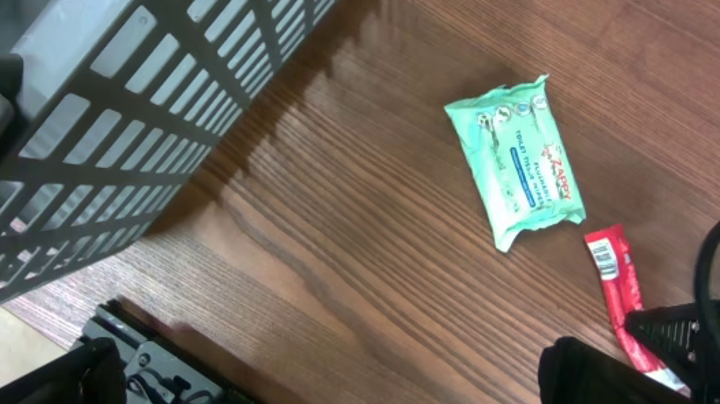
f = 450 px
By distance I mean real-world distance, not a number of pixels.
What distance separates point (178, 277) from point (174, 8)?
roughly 272mm

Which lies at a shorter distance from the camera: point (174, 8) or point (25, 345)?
point (174, 8)

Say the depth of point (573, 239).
roughly 380mm

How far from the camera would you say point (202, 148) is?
roughly 304mm

